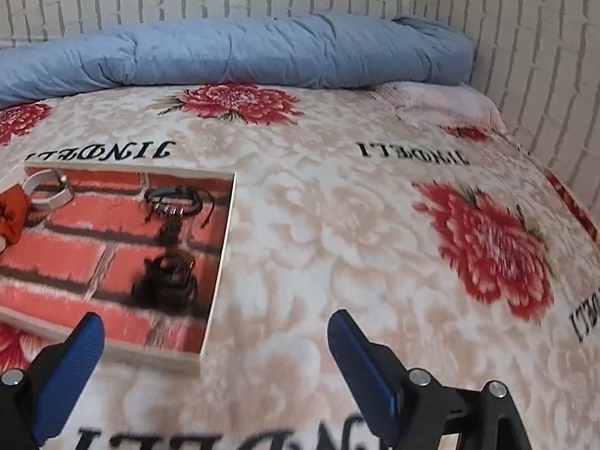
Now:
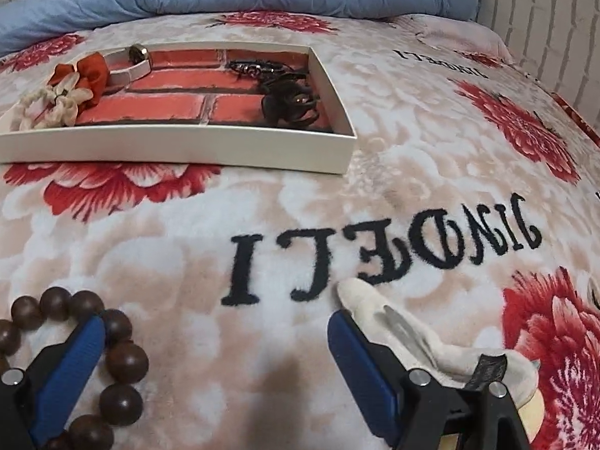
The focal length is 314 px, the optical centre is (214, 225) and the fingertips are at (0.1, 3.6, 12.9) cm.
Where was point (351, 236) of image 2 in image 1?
[176, 446]
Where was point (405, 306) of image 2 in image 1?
out of view
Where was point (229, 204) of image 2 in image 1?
[84, 397]
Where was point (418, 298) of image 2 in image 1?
out of view
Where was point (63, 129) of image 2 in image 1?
out of view
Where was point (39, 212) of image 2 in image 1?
out of view
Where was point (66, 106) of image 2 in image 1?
out of view
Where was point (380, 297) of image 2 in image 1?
out of view
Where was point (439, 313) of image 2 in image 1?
out of view
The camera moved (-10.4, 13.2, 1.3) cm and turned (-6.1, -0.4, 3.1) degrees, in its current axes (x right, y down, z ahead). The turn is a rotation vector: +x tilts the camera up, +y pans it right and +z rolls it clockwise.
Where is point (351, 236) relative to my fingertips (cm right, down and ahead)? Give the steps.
Same point in image 1: (176, 446)
Lens distortion: too large to triangulate
Estimated depth ~ 18.3 cm
Right of the camera ~ 8.6 cm
Down from the camera ~ 0.7 cm
Offset = (right, down, depth) - fingertips = (8.6, 0.7, 18.3) - (0.1, 3.6, 12.9) = (8.5, -2.9, 5.4) cm
Would closing now pinch that exact spot? no
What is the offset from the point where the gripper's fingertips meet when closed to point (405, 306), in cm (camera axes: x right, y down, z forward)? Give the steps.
Same point in image 1: out of view, so can't triangulate
Estimated depth ~ 14.4 cm
Right of the camera ~ 10.4 cm
Down from the camera ~ 4.4 cm
Offset = (right, down, depth) - fingertips = (10.4, 4.4, 14.4) - (0.1, 3.6, 12.9) = (10.3, 0.8, 1.5) cm
Would closing now pinch that exact spot? no
